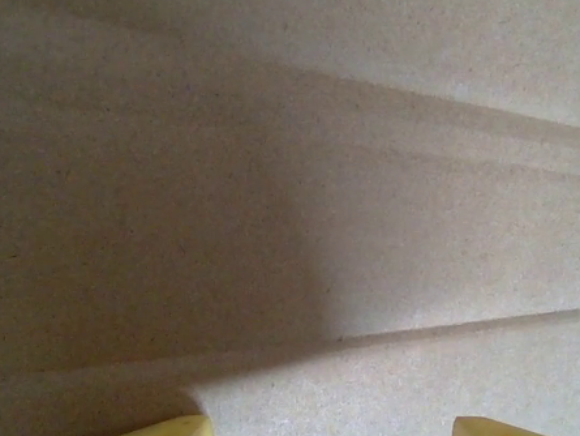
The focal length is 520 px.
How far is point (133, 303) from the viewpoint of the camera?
0.085 metres

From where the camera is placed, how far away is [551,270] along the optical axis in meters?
0.140

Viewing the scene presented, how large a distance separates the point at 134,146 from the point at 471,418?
2.77 inches

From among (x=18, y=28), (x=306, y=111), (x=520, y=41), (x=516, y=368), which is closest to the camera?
(x=18, y=28)

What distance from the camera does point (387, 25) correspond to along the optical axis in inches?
3.93

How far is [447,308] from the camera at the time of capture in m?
0.121

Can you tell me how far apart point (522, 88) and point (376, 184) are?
0.156 ft

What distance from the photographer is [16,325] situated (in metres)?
0.077

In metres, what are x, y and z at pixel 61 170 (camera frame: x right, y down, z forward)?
(-0.033, -0.007, 0.076)

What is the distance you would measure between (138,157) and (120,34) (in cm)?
1.8

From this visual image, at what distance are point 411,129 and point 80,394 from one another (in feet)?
0.258

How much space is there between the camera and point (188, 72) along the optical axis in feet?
0.272

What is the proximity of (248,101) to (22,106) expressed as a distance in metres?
0.033

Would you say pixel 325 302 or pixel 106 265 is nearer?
pixel 106 265

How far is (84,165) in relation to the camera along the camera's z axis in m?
0.078

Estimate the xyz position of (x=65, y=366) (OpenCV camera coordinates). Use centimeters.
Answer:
(-3.5, 2.3, 8.1)

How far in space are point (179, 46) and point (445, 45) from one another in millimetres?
56

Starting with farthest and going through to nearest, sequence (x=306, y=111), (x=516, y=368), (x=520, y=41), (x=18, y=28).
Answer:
(x=516, y=368)
(x=520, y=41)
(x=306, y=111)
(x=18, y=28)

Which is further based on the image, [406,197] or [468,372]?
[468,372]

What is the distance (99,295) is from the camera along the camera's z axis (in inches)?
3.22

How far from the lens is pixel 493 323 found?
13.1 centimetres

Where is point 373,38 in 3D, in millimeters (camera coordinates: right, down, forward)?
(16, -34, 99)
